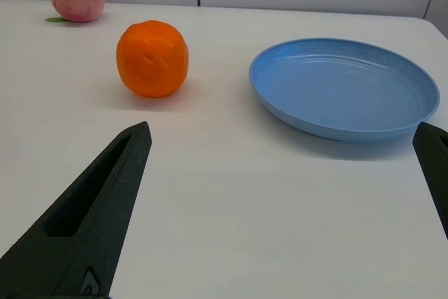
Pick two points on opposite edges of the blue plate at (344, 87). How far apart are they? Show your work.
Real span ≈ 19.8 cm
Opposite edges: (250, 79), (438, 101)
Apparent span = √((438 − 250)² + (101 − 79)²) = 189 px
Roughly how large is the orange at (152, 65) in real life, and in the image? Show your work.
Real span ≈ 7.8 cm
Opposite edges: (152, 20), (152, 97)
Apparent span = 97 − 20 = 77 px
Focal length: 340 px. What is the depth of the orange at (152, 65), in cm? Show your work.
Distance from the camera = focal length × real span ÷ apparent span = 340 × 7.8 ÷ 77 = 34.4 cm
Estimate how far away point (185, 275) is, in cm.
23.6
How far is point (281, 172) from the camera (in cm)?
30.7
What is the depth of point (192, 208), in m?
0.276
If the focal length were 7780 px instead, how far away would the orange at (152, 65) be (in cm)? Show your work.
Distance from the camera = focal length × real span ÷ apparent span = 7780 × 7.8 ÷ 77 = 788.1 cm
